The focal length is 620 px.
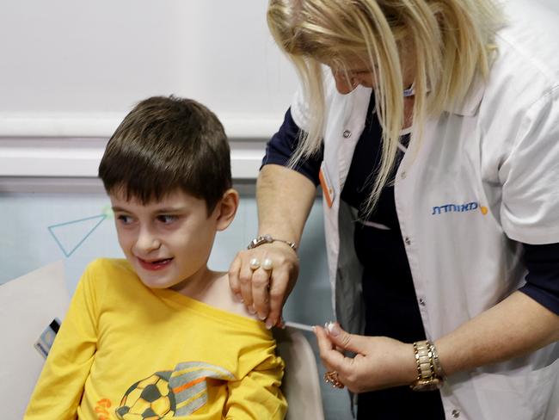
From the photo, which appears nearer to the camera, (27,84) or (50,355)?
(50,355)

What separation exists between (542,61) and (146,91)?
89cm

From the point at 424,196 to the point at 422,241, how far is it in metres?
0.08

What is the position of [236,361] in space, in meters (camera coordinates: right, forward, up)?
(-0.07, 1.02, -0.25)

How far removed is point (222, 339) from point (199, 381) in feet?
0.26

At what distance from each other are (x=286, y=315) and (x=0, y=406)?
2.20 feet

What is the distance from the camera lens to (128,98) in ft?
4.75

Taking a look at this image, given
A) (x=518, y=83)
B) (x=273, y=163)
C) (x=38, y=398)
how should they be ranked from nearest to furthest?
(x=518, y=83)
(x=38, y=398)
(x=273, y=163)

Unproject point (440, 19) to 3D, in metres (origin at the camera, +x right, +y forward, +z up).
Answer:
(0.22, 0.86, 0.26)

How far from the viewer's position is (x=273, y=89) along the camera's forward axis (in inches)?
56.1

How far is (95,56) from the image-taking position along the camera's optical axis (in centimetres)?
142

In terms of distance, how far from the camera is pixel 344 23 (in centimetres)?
81

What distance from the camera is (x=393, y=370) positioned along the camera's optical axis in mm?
1012

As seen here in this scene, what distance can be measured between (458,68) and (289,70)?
58 cm

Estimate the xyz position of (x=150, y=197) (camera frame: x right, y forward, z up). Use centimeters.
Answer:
(-21, 100, 2)

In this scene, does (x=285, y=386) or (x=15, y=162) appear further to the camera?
(x=15, y=162)

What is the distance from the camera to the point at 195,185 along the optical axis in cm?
102

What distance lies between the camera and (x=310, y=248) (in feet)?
4.91

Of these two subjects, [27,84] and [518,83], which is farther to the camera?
[27,84]

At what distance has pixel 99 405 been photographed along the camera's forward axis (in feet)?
3.40

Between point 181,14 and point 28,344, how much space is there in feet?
2.49

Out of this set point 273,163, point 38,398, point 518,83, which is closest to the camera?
point 518,83

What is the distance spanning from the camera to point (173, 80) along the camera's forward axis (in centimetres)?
143
